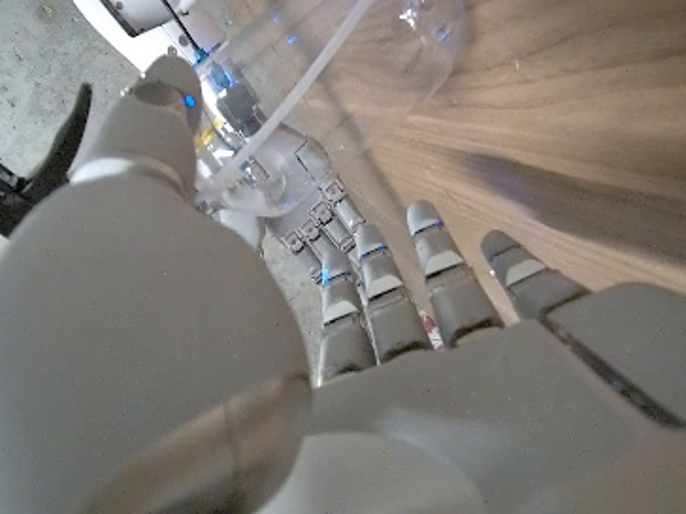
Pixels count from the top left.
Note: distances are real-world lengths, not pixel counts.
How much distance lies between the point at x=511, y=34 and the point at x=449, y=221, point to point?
approx 21 cm
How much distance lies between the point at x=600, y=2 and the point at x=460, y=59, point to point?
approx 7 cm
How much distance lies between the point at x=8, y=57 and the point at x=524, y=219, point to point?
approx 87 cm
